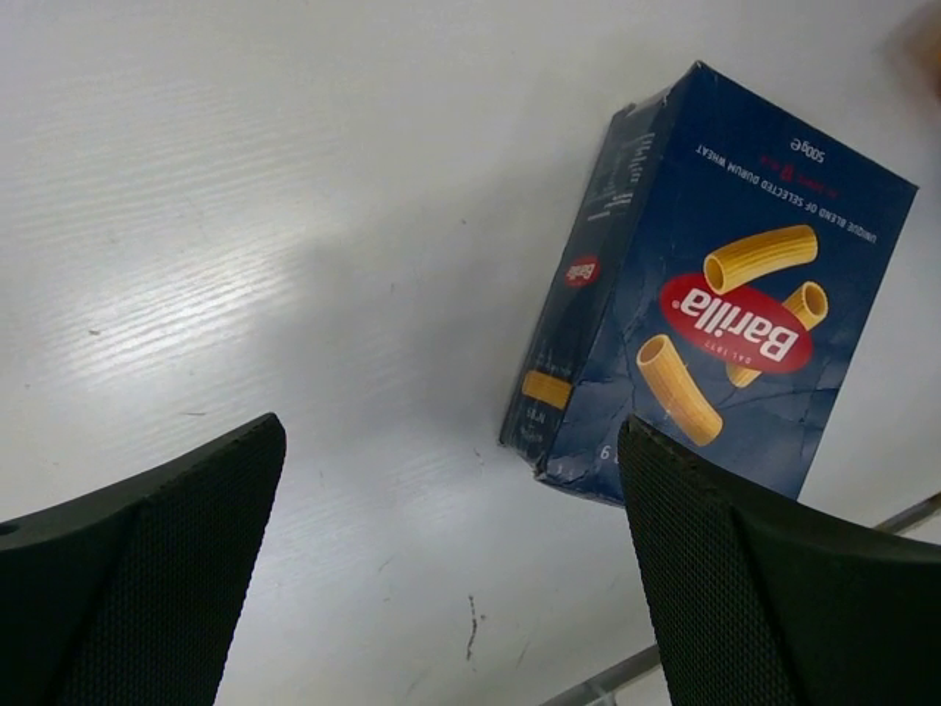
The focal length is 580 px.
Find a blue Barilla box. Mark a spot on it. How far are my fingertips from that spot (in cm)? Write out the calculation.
Where the fingertips would meet: at (446, 423), depth ≈ 14.9 cm
Blue Barilla box: at (727, 256), depth ≈ 26.3 cm
Ahead = object depth − fingertip depth = 26.3 − 14.9 = 11.4 cm
Right of the fingertips ≈ 12.3 cm
Down from the fingertips ≈ -6.3 cm
Distance = √(ahead² + right² + down²) = √(11.4² + 12.3² + (-6.3)²) = 17.9 cm
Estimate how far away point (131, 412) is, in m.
0.272
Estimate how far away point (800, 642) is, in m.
0.065
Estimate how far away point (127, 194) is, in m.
0.259
